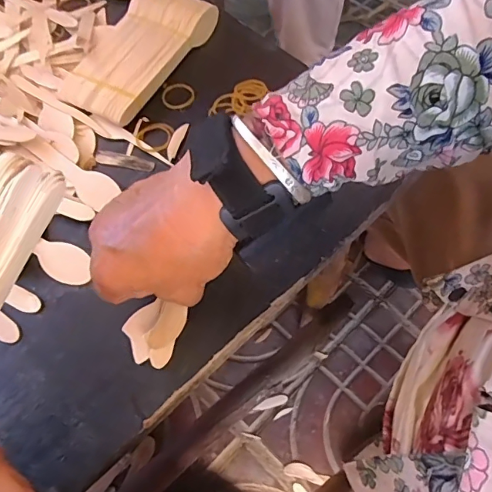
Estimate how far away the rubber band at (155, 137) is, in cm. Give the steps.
Edges: (139, 127), (169, 141)
Physical size ~ 2.9 cm
Size in the image = sqrt((169 - 139)**2 + (141 - 127)**2) = 33 px
Focal length ~ 460 px
Depth = focal length * physical size / size in the image = 460 * 2.9 / 33 = 40.4 cm
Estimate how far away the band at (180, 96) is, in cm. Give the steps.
Edges: (160, 96), (195, 96)
Physical size ~ 3.2 cm
Size in the image = 195 - 160 = 35 px
Depth = focal length * physical size / size in the image = 460 * 3.2 / 35 = 42.1 cm
